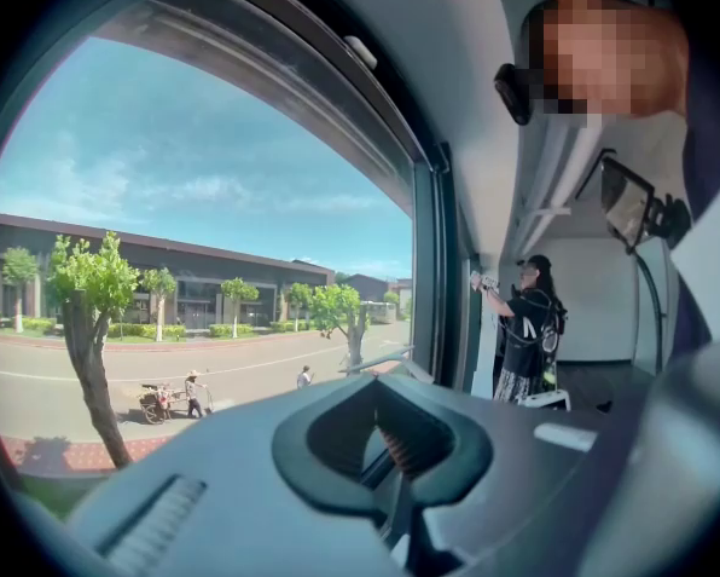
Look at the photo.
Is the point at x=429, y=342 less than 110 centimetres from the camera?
yep
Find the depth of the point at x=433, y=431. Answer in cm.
I'd say 6 centimetres.
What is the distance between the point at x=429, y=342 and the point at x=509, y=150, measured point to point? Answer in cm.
Close to 67 centimetres.
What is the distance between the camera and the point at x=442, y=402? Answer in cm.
The depth is 7 centimetres.
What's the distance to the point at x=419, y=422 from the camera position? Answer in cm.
Close to 7 centimetres.
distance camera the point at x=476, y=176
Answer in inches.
23 inches from the camera.
